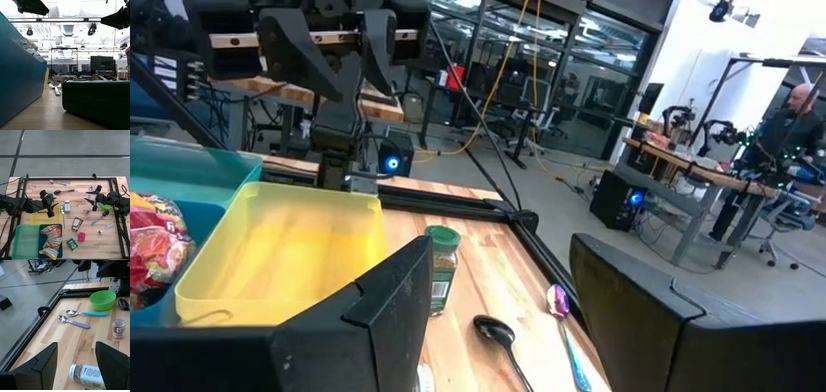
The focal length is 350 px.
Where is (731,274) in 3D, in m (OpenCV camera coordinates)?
(2.339, 0.727, 3.214)

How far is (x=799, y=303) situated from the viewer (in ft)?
9.822

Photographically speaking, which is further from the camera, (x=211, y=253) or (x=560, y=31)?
(x=560, y=31)

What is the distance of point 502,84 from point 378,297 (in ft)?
15.015

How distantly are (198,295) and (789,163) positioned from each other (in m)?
3.826

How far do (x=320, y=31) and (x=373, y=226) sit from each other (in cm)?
31.5

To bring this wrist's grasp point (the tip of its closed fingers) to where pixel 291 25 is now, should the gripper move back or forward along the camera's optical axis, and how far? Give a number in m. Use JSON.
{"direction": "forward", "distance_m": 0.147}

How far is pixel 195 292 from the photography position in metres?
0.325

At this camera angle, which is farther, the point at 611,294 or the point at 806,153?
the point at 806,153

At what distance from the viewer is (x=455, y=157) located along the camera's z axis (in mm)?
4144

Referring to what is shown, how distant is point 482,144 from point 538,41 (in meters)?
1.487

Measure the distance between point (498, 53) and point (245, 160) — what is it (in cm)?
419.9

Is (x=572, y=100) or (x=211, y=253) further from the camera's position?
(x=572, y=100)

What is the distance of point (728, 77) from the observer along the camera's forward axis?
4.092 m

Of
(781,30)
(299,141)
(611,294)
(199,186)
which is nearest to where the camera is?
(611,294)

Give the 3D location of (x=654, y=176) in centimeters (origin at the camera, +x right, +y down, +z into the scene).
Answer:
(178.7, -17.4, 354.3)

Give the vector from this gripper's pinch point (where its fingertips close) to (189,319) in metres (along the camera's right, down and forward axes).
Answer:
(-0.250, 0.086, 0.184)

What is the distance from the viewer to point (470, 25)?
4.246 meters

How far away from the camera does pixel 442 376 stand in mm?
369

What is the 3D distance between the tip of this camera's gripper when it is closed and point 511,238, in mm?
609

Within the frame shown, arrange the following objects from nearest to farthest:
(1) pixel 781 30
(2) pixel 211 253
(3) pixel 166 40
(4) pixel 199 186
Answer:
(2) pixel 211 253, (4) pixel 199 186, (3) pixel 166 40, (1) pixel 781 30

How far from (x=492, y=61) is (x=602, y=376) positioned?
14.363 feet

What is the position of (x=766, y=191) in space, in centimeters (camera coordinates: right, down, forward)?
(234.6, -1.7, 284.5)

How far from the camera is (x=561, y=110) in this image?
16.913ft

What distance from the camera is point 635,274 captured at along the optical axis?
80mm

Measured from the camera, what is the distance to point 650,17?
189.98 inches

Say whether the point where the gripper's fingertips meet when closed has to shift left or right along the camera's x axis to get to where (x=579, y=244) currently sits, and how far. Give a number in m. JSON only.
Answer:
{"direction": "right", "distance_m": 0.021}
